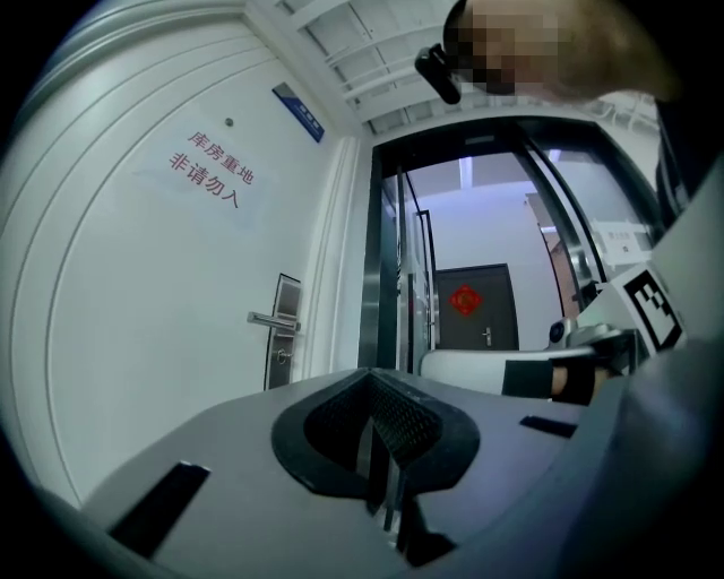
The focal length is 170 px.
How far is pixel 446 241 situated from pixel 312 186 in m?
3.492

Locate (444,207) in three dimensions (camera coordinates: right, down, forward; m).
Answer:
(1.916, -1.938, 3.626)

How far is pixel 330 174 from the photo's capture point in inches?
24.01

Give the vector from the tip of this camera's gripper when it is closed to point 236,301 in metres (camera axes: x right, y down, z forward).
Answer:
(-0.263, -0.028, 0.189)

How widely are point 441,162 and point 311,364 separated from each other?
4.868 feet

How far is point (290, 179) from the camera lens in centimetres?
43.2

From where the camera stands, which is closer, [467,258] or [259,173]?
[259,173]

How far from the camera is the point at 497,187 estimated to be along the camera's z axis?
323.9 cm

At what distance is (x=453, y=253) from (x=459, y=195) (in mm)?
1718

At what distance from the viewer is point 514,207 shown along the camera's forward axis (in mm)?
2954

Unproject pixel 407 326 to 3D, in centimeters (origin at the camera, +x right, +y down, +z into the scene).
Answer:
(17.5, 14.9, 65.4)

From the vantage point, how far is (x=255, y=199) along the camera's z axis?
0.336 m

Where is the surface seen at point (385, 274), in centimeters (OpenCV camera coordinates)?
(9.4, -6.3, 73.3)

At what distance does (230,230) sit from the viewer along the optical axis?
287mm

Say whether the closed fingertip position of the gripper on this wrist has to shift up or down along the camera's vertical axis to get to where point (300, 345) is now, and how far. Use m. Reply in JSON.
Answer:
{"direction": "down", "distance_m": 0.096}

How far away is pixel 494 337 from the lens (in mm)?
2449

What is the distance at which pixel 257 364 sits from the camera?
1.050 ft

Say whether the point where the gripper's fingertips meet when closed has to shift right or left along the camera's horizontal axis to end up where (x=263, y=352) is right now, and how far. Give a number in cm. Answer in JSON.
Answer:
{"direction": "left", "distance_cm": 23.3}

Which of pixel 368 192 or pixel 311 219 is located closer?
pixel 311 219

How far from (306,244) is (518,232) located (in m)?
4.289

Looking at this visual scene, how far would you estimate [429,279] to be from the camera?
54.47 inches

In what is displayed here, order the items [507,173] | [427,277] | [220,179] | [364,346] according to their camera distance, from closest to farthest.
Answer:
[220,179], [364,346], [427,277], [507,173]

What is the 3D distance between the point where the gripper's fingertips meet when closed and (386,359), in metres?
0.555

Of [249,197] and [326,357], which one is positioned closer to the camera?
[249,197]

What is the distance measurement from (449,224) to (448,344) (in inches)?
100.30

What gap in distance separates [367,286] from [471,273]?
10.083ft

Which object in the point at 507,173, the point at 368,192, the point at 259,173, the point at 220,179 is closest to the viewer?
the point at 220,179
